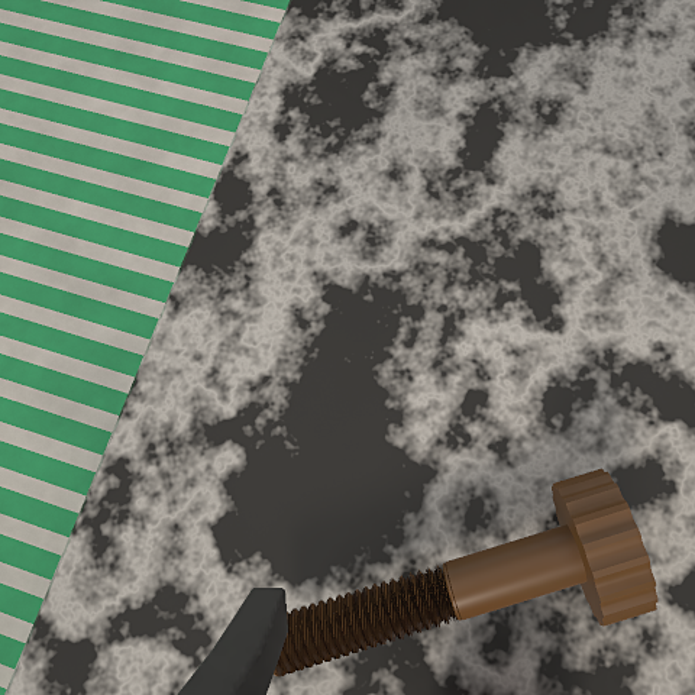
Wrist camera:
how much the gripper must go left-right, up-down and front-back for touching the spot at pixel (604, 474)?
Answer: 0.032 m right, 0.005 m up and 0.051 m forward in the hand's frame.
so is the spot at pixel (173, 453) left of the tool tip or what
Return a boolean.
Answer: true
How much lateral travel brings the tool tip in line with the spot at pixel (60, 679)?
Answer: Best guess: 0.126 m left.
